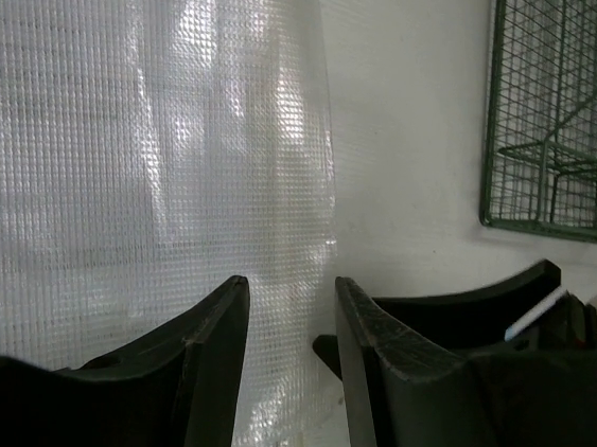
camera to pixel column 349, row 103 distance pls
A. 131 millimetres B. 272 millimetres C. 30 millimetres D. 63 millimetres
B

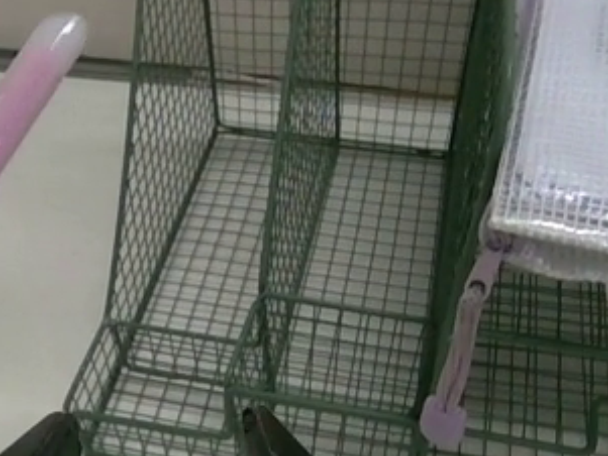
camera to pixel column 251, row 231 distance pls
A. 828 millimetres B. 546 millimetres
B

